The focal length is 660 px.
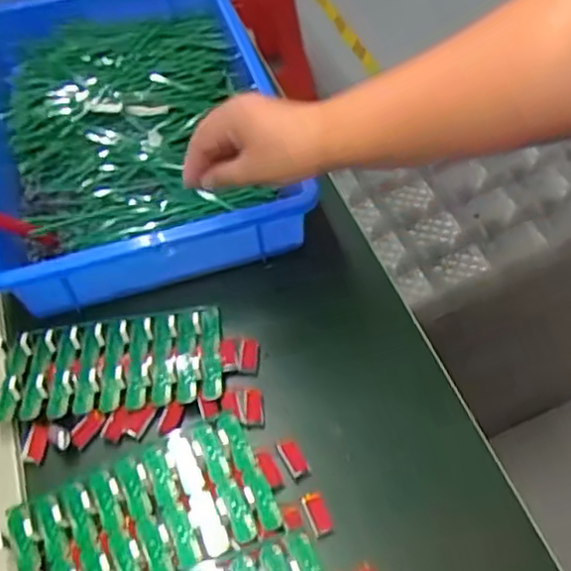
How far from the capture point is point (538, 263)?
877 millimetres

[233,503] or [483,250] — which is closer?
[233,503]

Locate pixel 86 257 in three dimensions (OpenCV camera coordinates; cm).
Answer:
(-16.3, -2.3, 55.3)

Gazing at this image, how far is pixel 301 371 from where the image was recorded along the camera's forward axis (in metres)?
0.576

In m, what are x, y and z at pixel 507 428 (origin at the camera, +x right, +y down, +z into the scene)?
(0.436, 0.282, 1.285)

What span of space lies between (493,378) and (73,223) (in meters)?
0.721

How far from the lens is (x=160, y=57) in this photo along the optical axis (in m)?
0.766

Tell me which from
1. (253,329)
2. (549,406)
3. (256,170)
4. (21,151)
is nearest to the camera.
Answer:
(256,170)

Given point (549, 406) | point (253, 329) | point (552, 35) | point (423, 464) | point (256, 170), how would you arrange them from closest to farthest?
point (552, 35), point (256, 170), point (423, 464), point (253, 329), point (549, 406)

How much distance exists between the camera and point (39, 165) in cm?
71.9

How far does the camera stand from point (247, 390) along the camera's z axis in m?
0.551

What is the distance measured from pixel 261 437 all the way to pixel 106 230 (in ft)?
0.894

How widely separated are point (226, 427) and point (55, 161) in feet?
1.208

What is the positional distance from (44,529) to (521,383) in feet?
2.770

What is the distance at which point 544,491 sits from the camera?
1.051 m

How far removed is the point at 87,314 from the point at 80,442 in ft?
0.414

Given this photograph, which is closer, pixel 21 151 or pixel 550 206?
pixel 21 151

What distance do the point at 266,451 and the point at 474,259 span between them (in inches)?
20.25

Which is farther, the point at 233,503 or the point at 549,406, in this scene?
the point at 549,406

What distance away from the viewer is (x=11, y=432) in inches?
20.81

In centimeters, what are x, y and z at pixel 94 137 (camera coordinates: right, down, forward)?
(-20.1, -15.6, 71.4)

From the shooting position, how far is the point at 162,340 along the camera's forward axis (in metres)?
0.580

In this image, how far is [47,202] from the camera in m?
0.685
